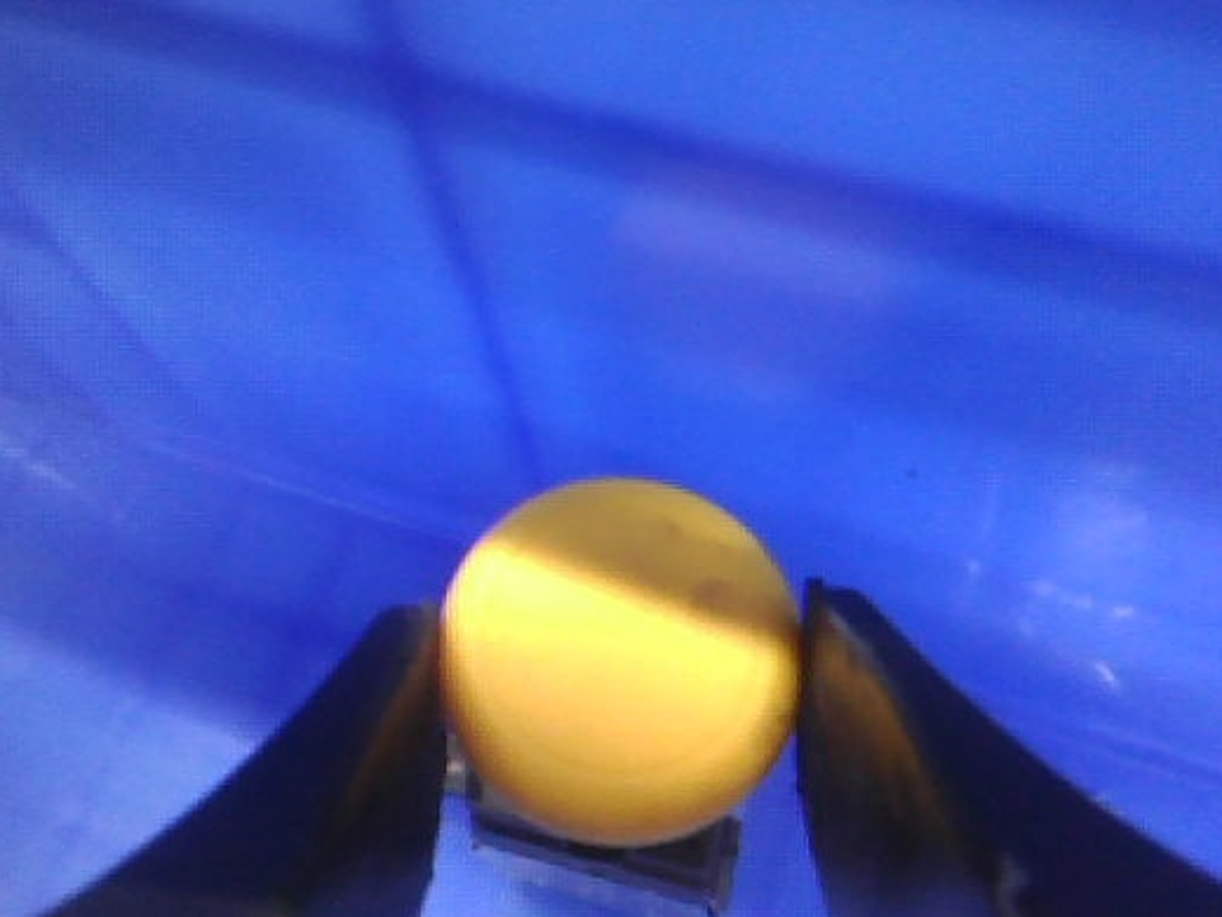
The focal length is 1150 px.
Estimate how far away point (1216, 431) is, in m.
0.096
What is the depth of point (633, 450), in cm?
14.2
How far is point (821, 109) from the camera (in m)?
0.079
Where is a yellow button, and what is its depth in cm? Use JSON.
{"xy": [619, 645], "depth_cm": 11.1}
